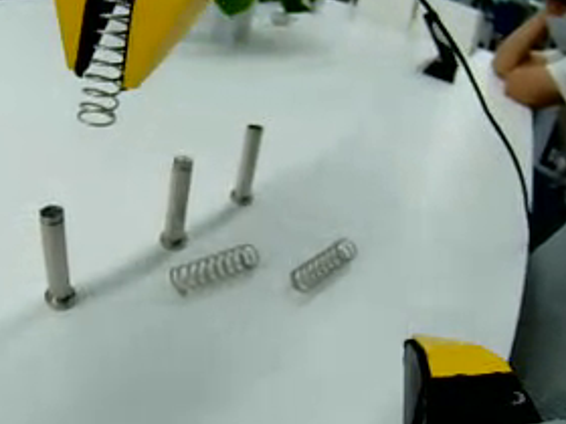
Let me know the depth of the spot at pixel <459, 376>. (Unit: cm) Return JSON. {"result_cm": 9.4}
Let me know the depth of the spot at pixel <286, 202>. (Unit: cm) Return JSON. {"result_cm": 32.9}
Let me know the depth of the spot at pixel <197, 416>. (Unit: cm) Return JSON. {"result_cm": 17.2}
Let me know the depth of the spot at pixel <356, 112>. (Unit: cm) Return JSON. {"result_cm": 53.9}
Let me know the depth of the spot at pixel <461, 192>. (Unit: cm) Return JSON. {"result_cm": 41.5}
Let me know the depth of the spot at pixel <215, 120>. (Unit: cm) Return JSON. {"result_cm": 42.7}
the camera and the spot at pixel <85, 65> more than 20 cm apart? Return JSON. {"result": false}
